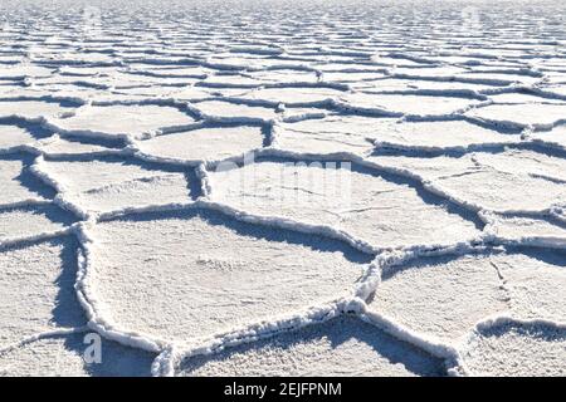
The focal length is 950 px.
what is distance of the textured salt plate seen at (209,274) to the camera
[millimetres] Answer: About 4386 millimetres.
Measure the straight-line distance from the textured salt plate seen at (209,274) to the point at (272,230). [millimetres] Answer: About 555 millimetres.
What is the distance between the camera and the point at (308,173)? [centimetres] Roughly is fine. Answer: About 564 centimetres.
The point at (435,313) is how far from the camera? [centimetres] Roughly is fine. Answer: About 406 centimetres.
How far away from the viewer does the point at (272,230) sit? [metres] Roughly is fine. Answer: About 4.82 metres.
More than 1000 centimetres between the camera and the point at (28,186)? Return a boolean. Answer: False
